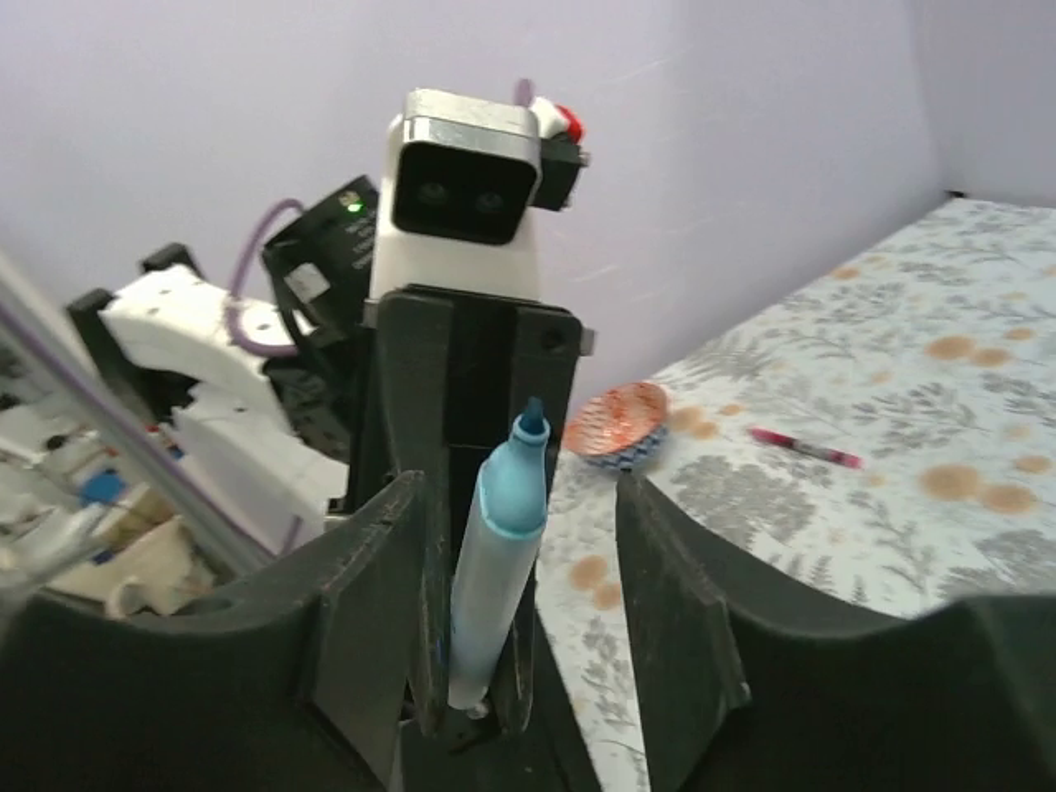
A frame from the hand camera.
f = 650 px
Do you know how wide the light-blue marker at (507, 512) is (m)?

Just about 0.016 meters.

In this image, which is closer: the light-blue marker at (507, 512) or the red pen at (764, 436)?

The light-blue marker sits closer.

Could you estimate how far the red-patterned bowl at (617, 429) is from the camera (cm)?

Roughly 72.2 centimeters from the viewpoint.

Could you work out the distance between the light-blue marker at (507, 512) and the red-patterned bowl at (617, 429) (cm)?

The distance is about 59.9 centimeters.

